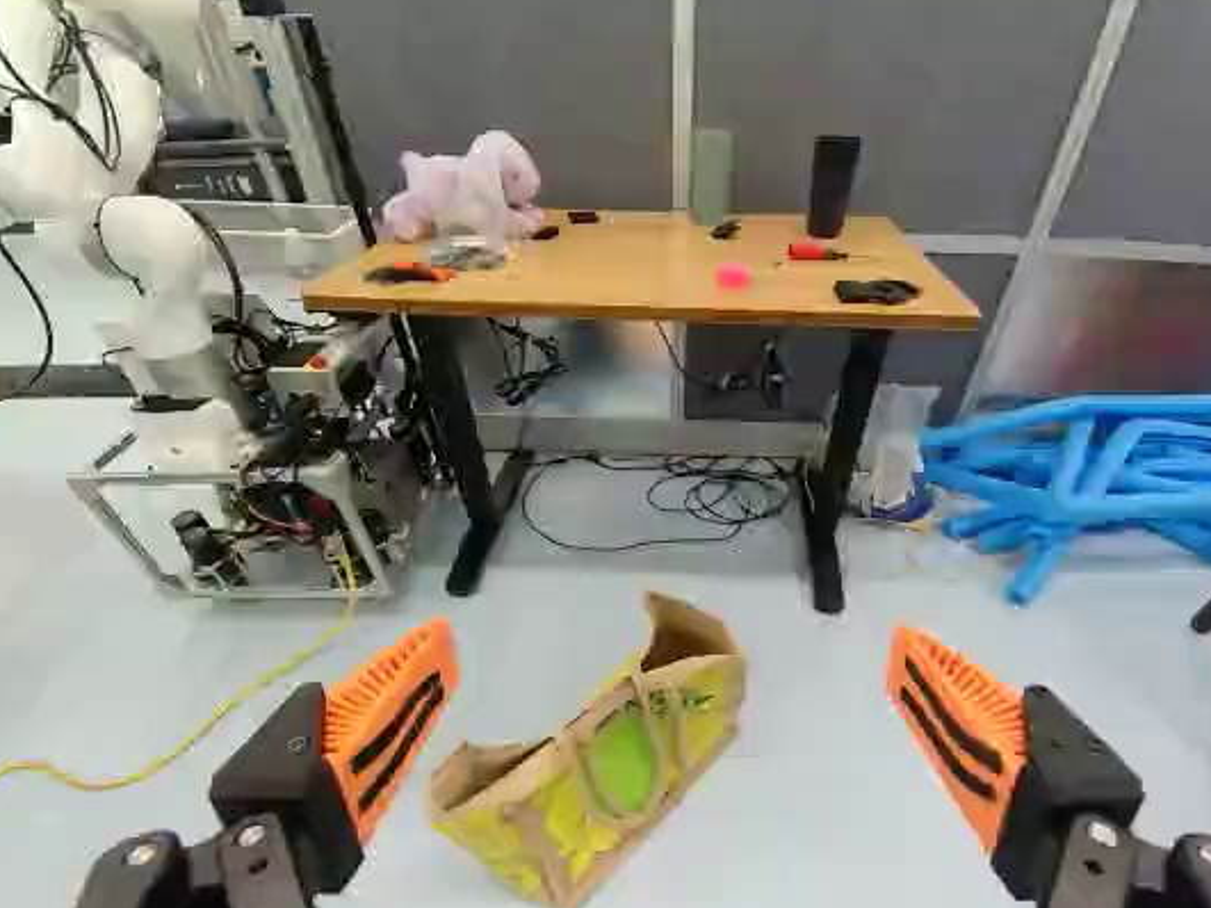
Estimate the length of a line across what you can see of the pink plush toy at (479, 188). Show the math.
Actual span: about 24.9 cm
Endpoints: (407, 188), (539, 188)
Span in pixels = 539 - 407 = 132 px
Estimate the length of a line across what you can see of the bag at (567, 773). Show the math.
Actual span: about 47.1 cm
Endpoints: (484, 862), (714, 618)
Span in pixels = sqrt((714 - 484)^2 + (862 - 618)^2) = 335 px
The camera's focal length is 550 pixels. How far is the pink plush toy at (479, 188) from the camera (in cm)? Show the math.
Depth = focal length * actual span / span in pixels = 550 * 24.9 / 132 = 103.8 cm
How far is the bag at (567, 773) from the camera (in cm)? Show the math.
Depth = focal length * actual span / span in pixels = 550 * 47.1 / 335 = 77.3 cm
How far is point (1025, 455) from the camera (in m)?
1.543
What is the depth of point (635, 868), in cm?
88.4
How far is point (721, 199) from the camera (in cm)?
118.1
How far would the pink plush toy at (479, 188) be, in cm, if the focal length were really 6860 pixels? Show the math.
Depth = focal length * actual span / span in pixels = 6860 * 24.9 / 132 = 1294.0 cm
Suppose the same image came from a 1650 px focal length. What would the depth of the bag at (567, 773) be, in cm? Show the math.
Depth = focal length * actual span / span in pixels = 1650 * 47.1 / 335 = 232.0 cm
